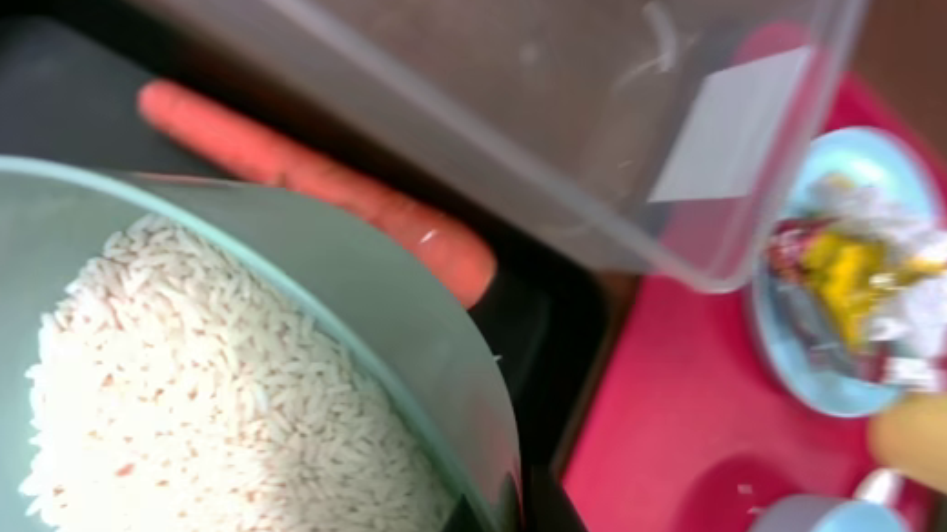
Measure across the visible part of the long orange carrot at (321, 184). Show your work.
Actual size ~ 14.6 cm
Opposite edges: (148, 85), (490, 280)
Size in pixels = sqrt((490 - 148)**2 + (280 - 85)**2) = 394 px
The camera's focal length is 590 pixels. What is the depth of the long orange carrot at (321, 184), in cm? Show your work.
Depth = focal length * actual size / size in pixels = 590 * 14.6 / 394 = 21.9 cm
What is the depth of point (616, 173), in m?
0.318
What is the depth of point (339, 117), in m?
0.223
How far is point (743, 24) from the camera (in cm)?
31.7
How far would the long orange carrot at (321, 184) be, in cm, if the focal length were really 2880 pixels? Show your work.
Depth = focal length * actual size / size in pixels = 2880 * 14.6 / 394 = 106.7 cm
